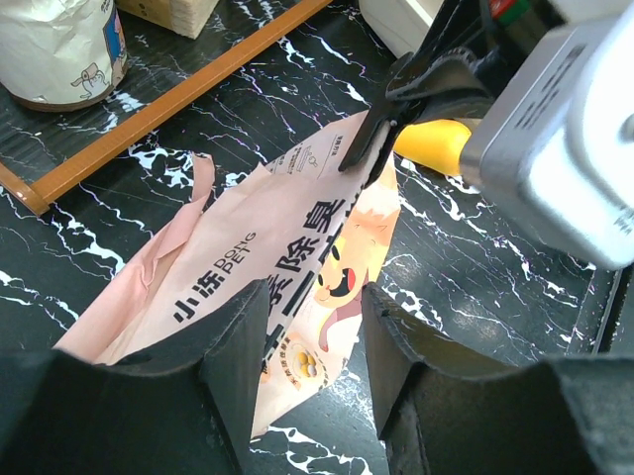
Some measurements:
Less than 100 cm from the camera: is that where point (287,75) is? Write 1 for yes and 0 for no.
1
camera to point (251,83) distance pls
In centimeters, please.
43.6 cm
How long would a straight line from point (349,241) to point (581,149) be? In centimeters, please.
22.3 cm
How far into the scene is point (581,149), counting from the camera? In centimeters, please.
7.0 cm
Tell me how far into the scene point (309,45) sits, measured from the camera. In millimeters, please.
478 mm
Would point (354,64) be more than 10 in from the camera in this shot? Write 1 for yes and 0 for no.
1
